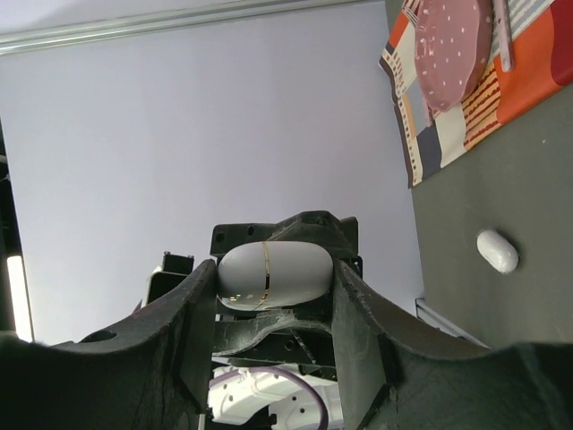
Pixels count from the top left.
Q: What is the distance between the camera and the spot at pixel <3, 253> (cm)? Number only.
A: 82.0
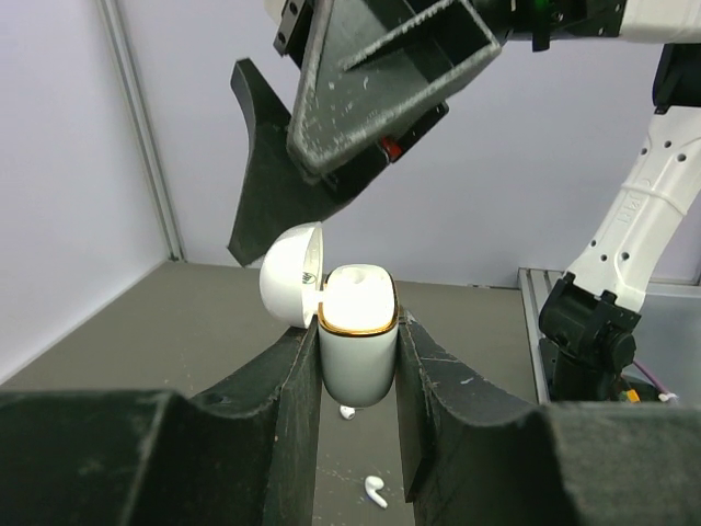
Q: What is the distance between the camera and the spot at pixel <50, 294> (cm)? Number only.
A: 67.9
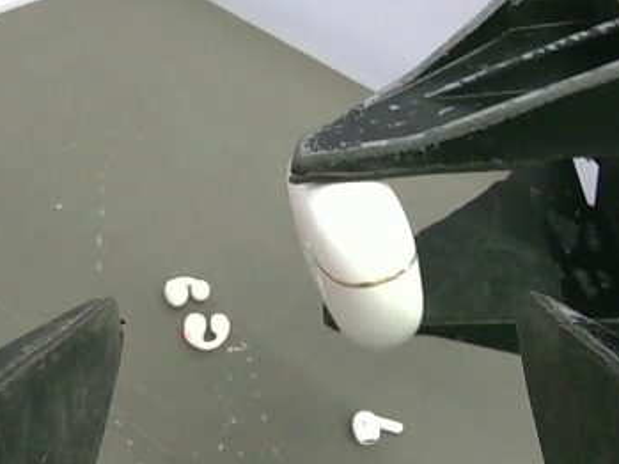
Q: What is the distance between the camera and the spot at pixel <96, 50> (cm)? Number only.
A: 62.2
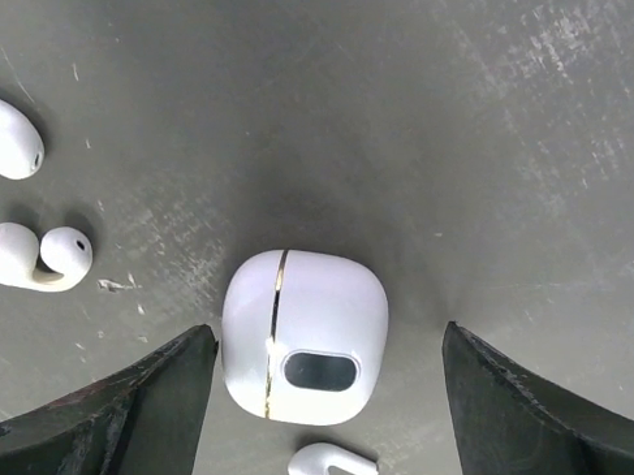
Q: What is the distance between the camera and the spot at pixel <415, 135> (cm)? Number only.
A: 12.8
